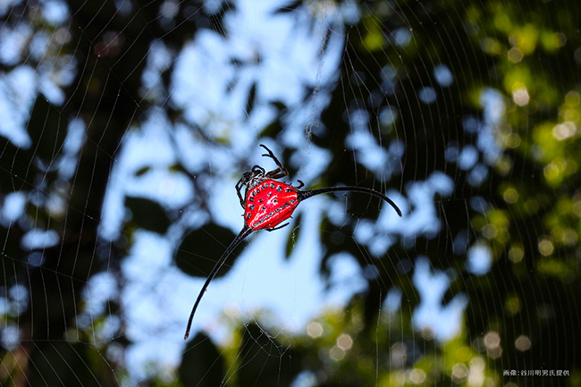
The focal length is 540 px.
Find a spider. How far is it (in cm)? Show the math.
Location: (270, 208)
Edges: (184, 337), (363, 187)
Size in pixels = √((363 − 184)² + (337 − 187)²) = 234 px
True size ≈ 3.2 cm
Distance = focal length × true size ÷ size in pixels = 540 × 3.2 ÷ 234 = 7.4 cm
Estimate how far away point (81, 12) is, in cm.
9.5
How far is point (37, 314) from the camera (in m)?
0.092
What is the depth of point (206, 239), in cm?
9.3
